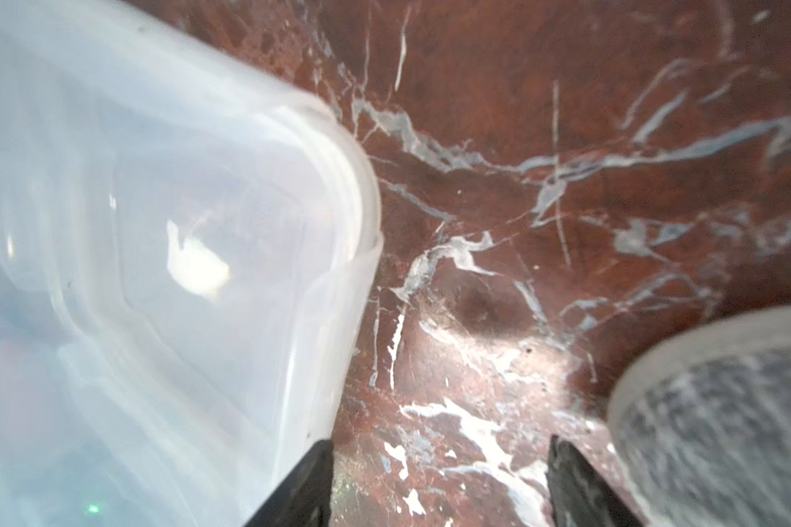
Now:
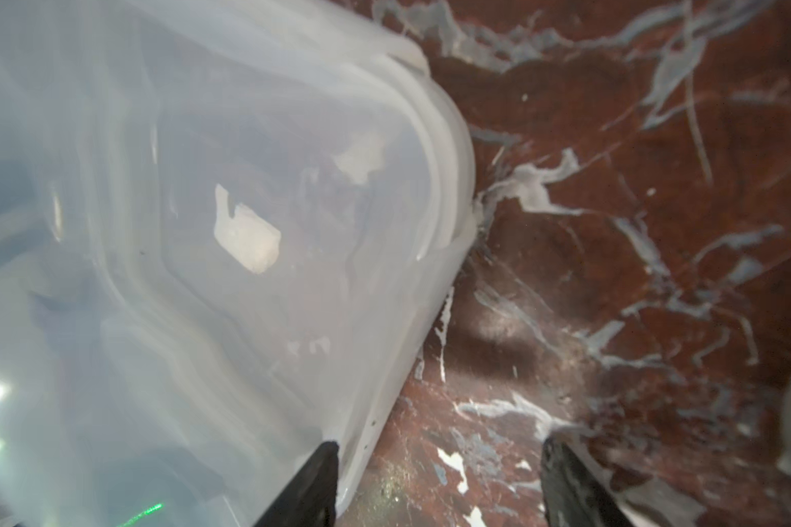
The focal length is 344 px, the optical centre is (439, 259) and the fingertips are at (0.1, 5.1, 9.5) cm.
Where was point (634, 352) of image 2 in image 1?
[526, 371]
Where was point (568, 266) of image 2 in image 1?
[485, 309]
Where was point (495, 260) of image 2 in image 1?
[435, 300]
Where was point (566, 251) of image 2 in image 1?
[484, 298]
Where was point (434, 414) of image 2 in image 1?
[383, 415]
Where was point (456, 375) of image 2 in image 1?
[402, 384]
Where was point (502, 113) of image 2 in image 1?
[444, 199]
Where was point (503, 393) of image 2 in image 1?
[437, 398]
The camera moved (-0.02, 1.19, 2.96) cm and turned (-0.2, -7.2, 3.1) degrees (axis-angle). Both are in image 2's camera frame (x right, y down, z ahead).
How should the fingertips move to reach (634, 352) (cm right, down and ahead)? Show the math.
In image 1: (526, 371)
Lens distortion: small
With the camera's turn undone = (526, 371) rotated by (0.2, 7.2, -3.1) degrees = (580, 368)
Shift in x = 580 - 634 = -54 px
Pixels from centre = 580 - 439 = 141 px
Depth = (focal length * move right - pixels from centre * move ahead) / shift = (344 * (-0.02) - 141 * 2.96) / (-54) = (-6.88 - 417.36) / (-54) = -424.24 / (-54) = 7.9 cm
Right of the camera = (x - centre x) * depth / focal length = (634 - 439) * 7.9 / 344 = 4.5 cm
Down from the camera = (y - centre y) * depth / focal length = (352 - 259) * 7.9 / 344 = 2.1 cm
Offset = (right, down, depth) - fingertips = (4.5, 2.1, 7.9) - (0.1, 5.1, 9.5) = (4.4, -3.0, -1.6) cm
Between the fingers? no
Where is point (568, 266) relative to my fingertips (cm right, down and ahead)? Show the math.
In image 1: (485, 309)
Lens distortion: small, but non-square pixels can throw off triangulation
Depth by eye ≈ 7.8 cm
Right of the camera = (x - centre x) * depth / focal length = (568 - 439) * 7.8 / 344 = 2.9 cm
Down from the camera = (y - centre y) * depth / focal length = (266 - 259) * 7.8 / 344 = 0.2 cm
Offset = (right, down, depth) - fingertips = (2.9, 0.2, 7.8) - (0.1, 5.1, 9.5) = (2.8, -4.9, -1.7) cm
Between the fingers? no
